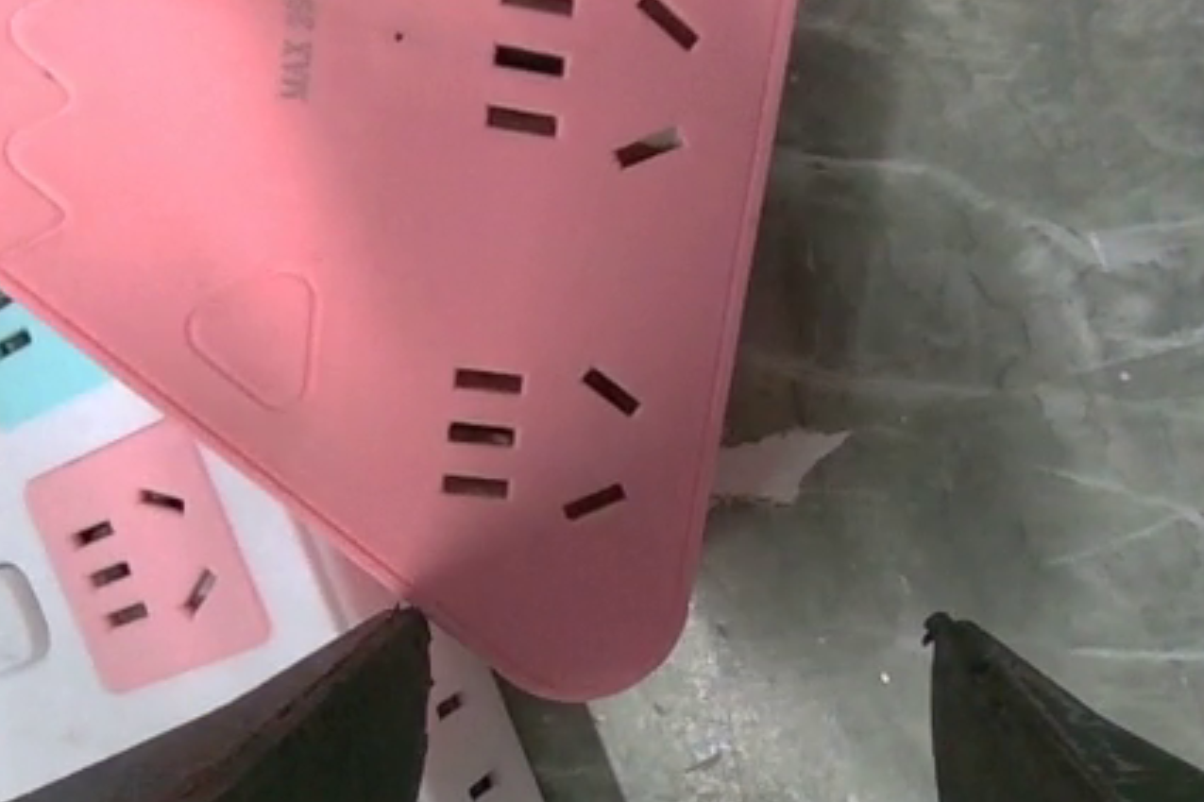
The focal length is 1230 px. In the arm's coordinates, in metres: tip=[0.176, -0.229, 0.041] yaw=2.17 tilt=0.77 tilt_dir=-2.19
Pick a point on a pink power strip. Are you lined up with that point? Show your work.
Pink power strip: pixel (318, 94)
Going straight down, the gripper lands at: (691, 625)
Offset right in the image: about -0.031 m
Offset up in the image: about 0.062 m
Image right, in the arm's axes = (cos(yaw), sin(yaw)) = (cos(2.17), sin(2.17)) = (-0.564, 0.826)
Image up, in the arm's axes = (-sin(yaw), cos(yaw)) = (-0.826, -0.564)
Move = offset right * image right + offset up * image up = -0.031 * (-0.564, 0.826) + 0.062 * (-0.826, -0.564) = (-0.034, -0.061) m
Target = tip + move = (0.176, -0.229) + (-0.034, -0.061) = (0.142, -0.290) m
Distance to move = sqrt((-0.034)^2 + (-0.061)^2) = 0.070 m
Lined up (within 0.02 m)? 0.070 >= 0.02, so no
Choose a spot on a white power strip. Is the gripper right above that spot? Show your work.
White power strip: pixel (117, 582)
Going straight down, the gripper lands at: (691, 625)
Offset right in the image: about -0.086 m
Offset up in the image: about 0.000 m
Image right, in the arm's axes = (cos(yaw), sin(yaw)) = (cos(2.17), sin(2.17)) = (-0.564, 0.826)
Image up, in the arm's axes = (-sin(yaw), cos(yaw)) = (-0.826, -0.564)
Move = offset right * image right + offset up * image up = -0.086 * (-0.564, 0.826) + 0.000 * (-0.826, -0.564) = (0.049, -0.071) m
Target = tip + move = (0.176, -0.229) + (0.049, -0.071) = (0.225, -0.300) m
Distance to move = sqrt(0.049^2 + (-0.071)^2) = 0.086 m
Lined up (within 0.02 m)? 0.086 >= 0.02, so no
